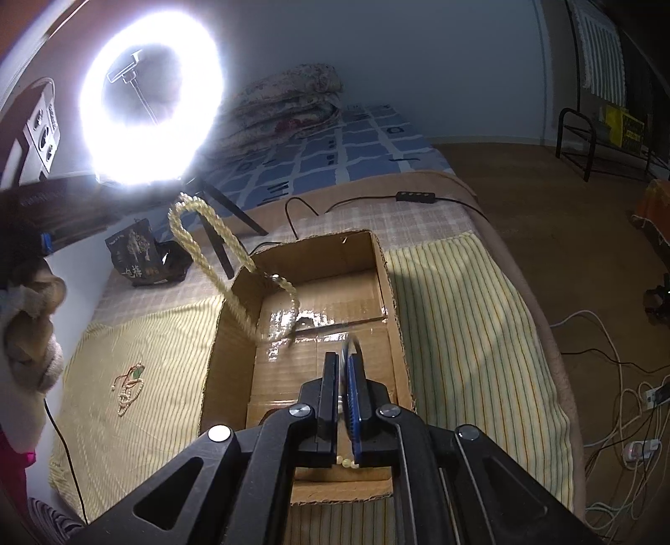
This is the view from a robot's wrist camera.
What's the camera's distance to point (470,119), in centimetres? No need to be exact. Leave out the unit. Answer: 123
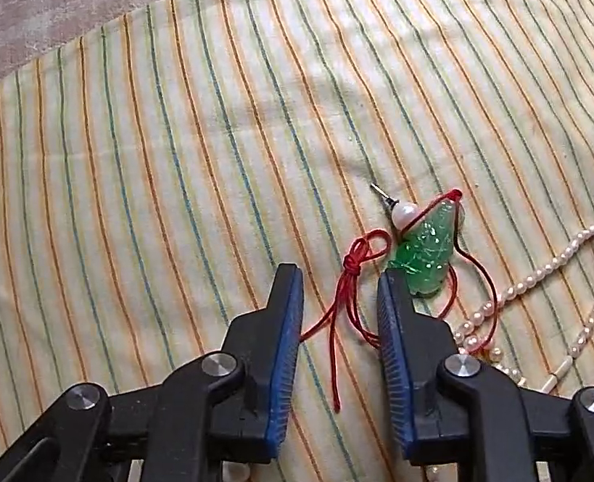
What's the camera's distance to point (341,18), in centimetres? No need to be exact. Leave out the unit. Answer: 15
